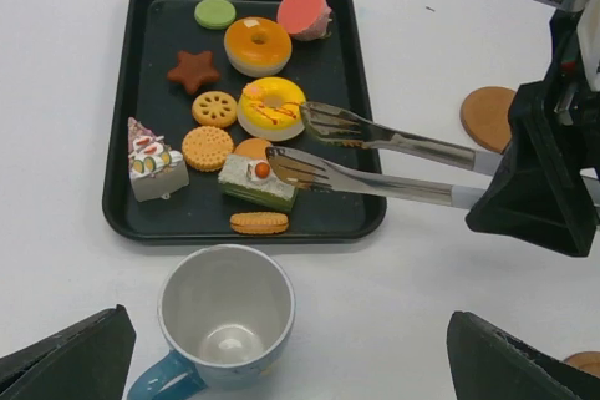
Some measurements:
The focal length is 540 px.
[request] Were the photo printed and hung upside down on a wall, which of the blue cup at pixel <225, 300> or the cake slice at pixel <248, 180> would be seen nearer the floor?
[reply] the cake slice
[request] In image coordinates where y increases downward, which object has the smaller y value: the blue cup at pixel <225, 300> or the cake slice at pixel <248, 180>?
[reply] the cake slice
